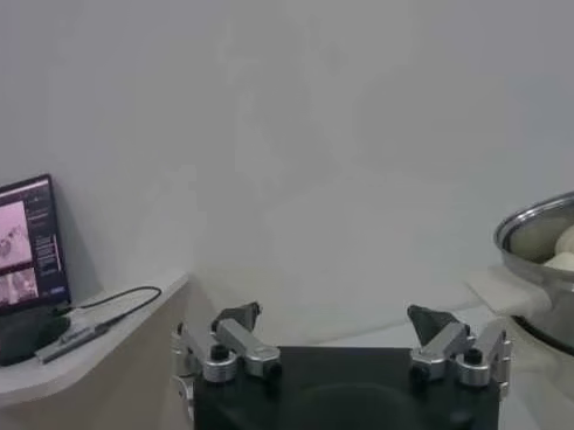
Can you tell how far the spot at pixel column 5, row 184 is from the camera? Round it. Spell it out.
eighty-two centimetres
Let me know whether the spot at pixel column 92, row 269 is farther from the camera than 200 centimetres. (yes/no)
no
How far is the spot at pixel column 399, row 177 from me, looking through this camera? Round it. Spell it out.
sixty-seven centimetres
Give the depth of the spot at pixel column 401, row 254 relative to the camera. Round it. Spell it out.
sixty-nine centimetres
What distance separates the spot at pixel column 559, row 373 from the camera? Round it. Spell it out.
thirty-two centimetres
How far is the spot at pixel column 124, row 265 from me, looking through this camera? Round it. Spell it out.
seventy-nine centimetres
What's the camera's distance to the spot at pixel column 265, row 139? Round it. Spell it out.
seventy-one centimetres
